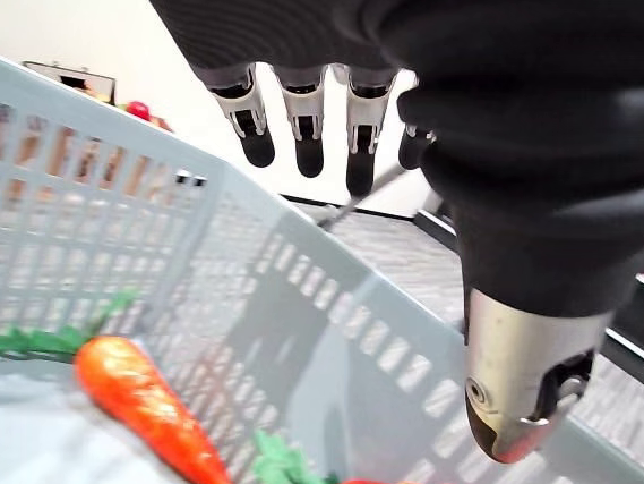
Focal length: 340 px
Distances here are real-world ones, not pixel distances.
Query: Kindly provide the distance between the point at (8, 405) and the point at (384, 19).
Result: Approx. 29.8 centimetres
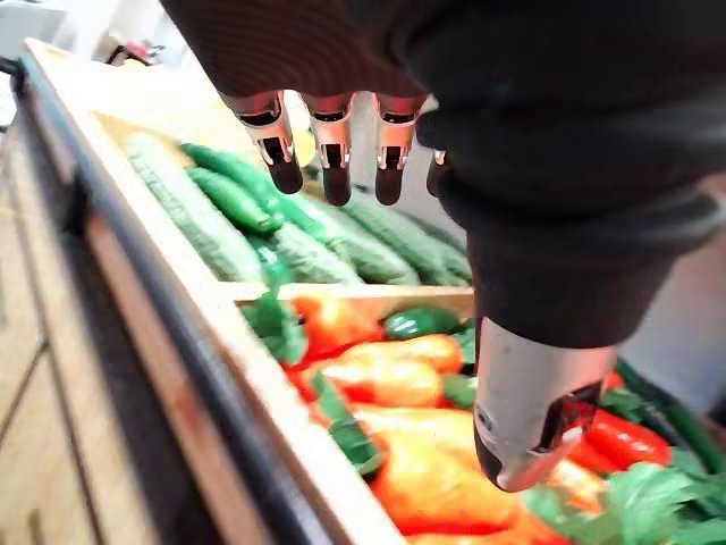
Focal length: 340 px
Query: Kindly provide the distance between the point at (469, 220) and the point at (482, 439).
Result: Approx. 6.3 centimetres
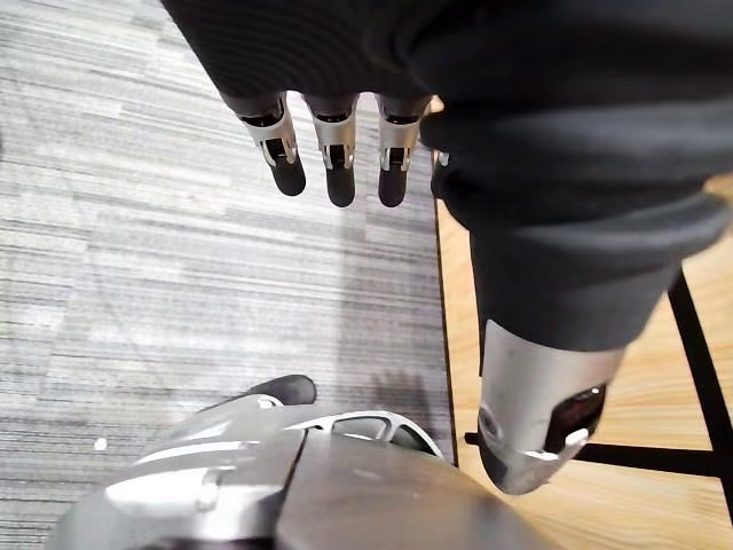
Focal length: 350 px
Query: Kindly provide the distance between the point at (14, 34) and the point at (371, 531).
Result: Approx. 105.9 centimetres
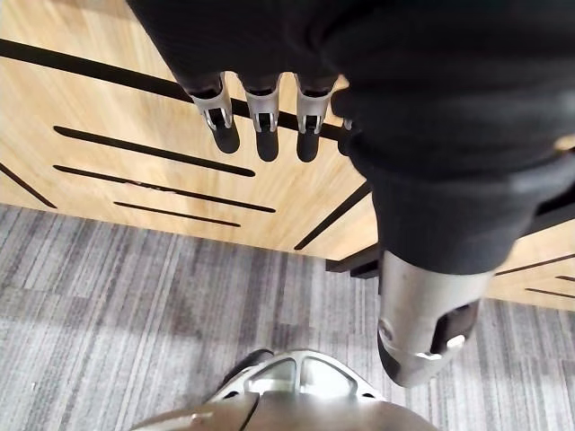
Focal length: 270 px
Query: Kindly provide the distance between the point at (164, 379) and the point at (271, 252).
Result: Approx. 36.3 centimetres
